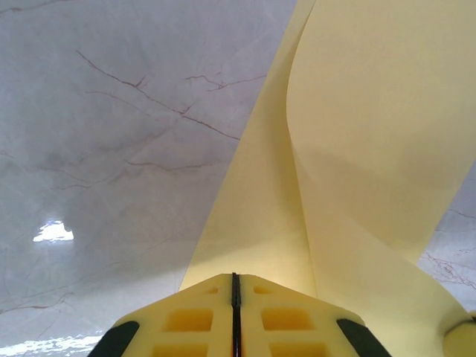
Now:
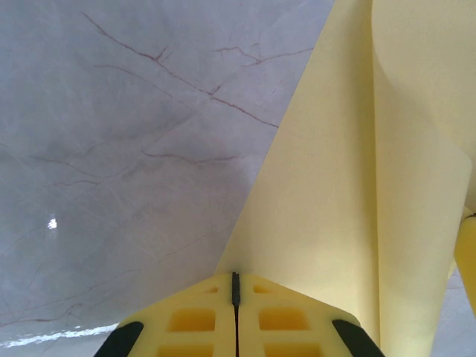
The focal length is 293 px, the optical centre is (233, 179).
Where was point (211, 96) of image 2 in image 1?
[182, 115]
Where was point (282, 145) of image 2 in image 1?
[244, 154]
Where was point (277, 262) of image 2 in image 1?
[245, 255]
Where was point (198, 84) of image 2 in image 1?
[171, 105]
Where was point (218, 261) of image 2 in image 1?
[192, 255]
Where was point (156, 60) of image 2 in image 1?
[136, 87]
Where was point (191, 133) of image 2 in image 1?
[166, 145]
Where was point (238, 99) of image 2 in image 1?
[205, 117]
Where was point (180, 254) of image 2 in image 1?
[159, 248]
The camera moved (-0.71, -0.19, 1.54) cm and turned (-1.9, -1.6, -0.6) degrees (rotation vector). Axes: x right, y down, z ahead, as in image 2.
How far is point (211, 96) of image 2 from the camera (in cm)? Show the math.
Same point in image 1: (182, 115)
Lens distortion: small
With the camera's turn undone = (182, 115) rotated by (1.9, 1.6, 0.6) degrees = (191, 105)
Shift in x = 191 - 211 = -20 px
Pixels from centre = 191 - 233 = -42 px
Depth = (focal length · move right - pixels from centre · move ahead) / shift = (293 · (-0.71) - (-42) · 1.54) / (-20) = (-208.03 - (-64.68)) / (-20) = -143.35 / (-20) = 7.2 cm
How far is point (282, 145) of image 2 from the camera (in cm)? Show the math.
Same point in image 1: (244, 154)
Lens distortion: small
With the camera's turn undone = (244, 154) rotated by (1.9, 1.6, 0.6) degrees = (253, 144)
Shift in x = 253 - 282 = -29 px
Pixels from centre = 253 - 233 = 20 px
Depth = (focal length · move right - pixels from centre · move ahead) / shift = (293 · (-0.71) - 20 · 1.54) / (-29) = (-208.03 - 30.8) / (-29) = -238.83 / (-29) = 8.2 cm
